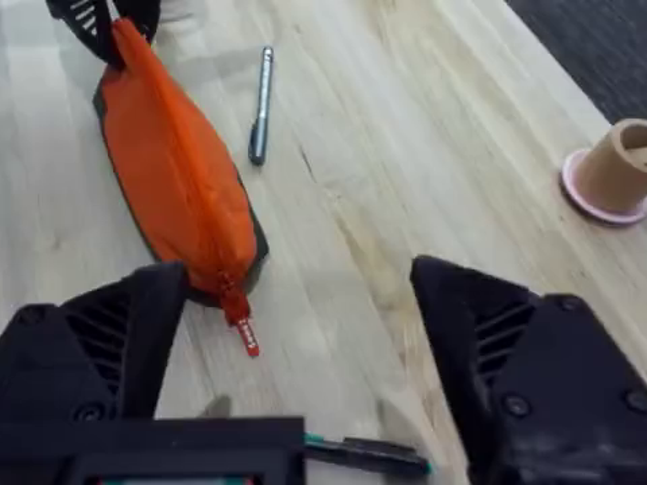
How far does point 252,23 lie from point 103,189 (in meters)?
0.25

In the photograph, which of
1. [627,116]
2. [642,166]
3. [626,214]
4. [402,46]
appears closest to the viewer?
[642,166]

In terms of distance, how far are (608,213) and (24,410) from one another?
1.506 ft

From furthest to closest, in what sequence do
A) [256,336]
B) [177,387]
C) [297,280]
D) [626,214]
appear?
[626,214]
[297,280]
[256,336]
[177,387]

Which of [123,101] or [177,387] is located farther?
[123,101]

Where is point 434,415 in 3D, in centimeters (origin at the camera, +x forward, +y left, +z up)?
(34.0, -7.5, -11.7)

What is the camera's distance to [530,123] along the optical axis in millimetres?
494

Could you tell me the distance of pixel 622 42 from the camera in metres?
2.05

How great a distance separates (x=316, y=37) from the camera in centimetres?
51.5

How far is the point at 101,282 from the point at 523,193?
36.0 centimetres

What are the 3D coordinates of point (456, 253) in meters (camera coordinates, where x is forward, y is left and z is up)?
(0.407, -0.107, -0.009)

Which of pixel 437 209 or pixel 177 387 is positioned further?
pixel 437 209

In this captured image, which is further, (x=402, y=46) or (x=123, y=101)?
(x=402, y=46)

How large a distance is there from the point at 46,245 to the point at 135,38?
16.8 centimetres

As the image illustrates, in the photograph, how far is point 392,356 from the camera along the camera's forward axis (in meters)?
0.36

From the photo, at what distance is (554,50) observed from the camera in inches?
77.44

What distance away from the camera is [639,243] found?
438 mm

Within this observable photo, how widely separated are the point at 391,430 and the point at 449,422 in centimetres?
4.1

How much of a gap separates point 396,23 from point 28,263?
43.7 cm

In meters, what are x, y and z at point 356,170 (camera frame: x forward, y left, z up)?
(0.435, -0.029, 0.064)

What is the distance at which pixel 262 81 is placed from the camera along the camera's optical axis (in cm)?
46.4

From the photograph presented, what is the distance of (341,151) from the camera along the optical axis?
44.3 centimetres

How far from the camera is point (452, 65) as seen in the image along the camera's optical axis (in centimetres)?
52.1
